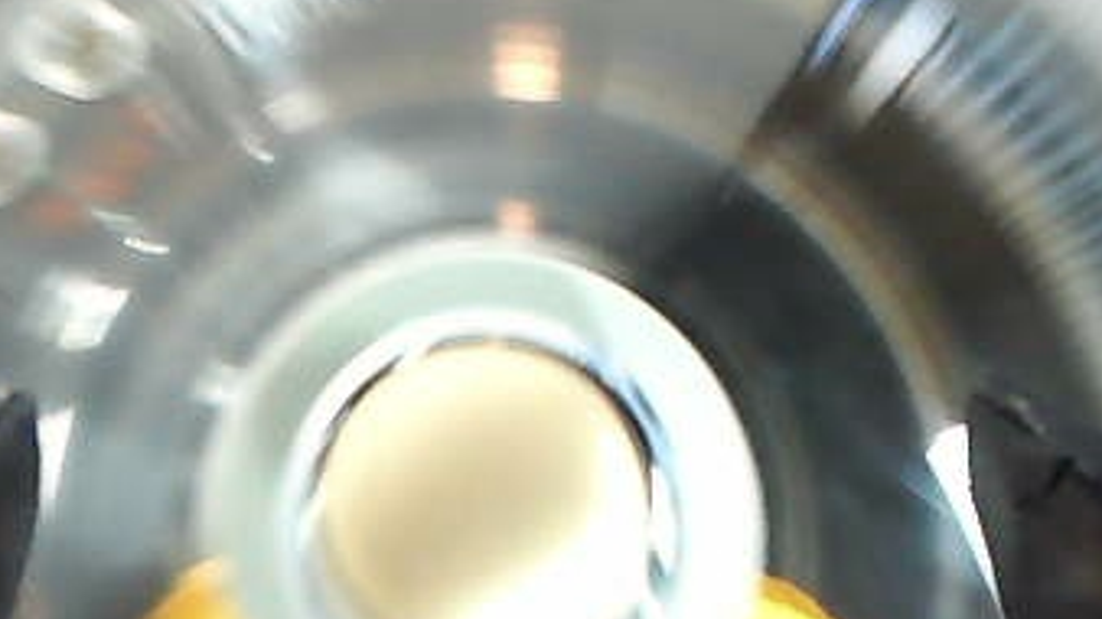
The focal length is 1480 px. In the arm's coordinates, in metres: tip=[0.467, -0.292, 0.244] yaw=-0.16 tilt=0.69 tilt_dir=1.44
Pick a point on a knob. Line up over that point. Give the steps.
Knob: at (484, 487)
Where the gripper would land: (516, 479)
Gap right in the picture ≈ -0.003 m
Gap up in the picture ≈ 0.000 m
Picture right, in the arm's axes = (cos(yaw), sin(yaw)) = (cos(-0.16), sin(-0.16)) = (0.987, -0.159)
Picture up, in the arm's axes = (-sin(yaw), cos(yaw)) = (0.159, 0.987)
Move = gap right × picture right + gap up × picture up = -0.003 × (0.987, -0.159) + 0.000 × (0.159, 0.987) = (-0.003, 0.000) m
Goal = tip + move = (0.467, -0.292) + (-0.003, 0.000) = (0.464, -0.292) m
Length of the move = √((-0.003)² + 0.000²) = 0.003 m
Lined up before the move (within 0.02 m)? 0.003 < 0.02, so yes
